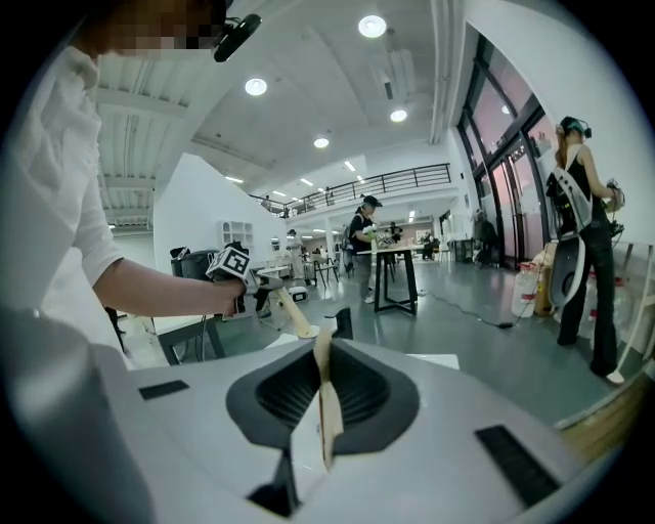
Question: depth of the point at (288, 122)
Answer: Approximately 440.5 cm.

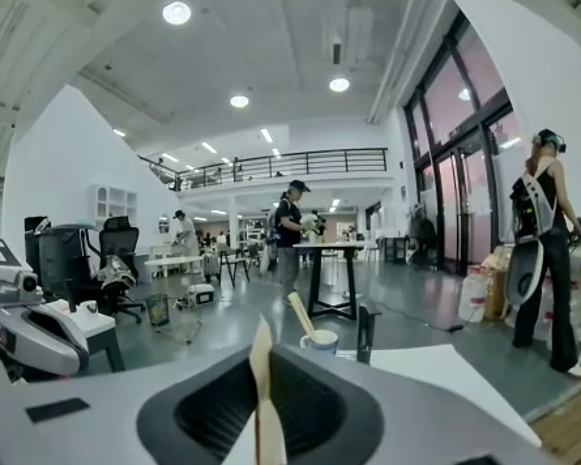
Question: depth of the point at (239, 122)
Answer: Approximately 649.0 cm.

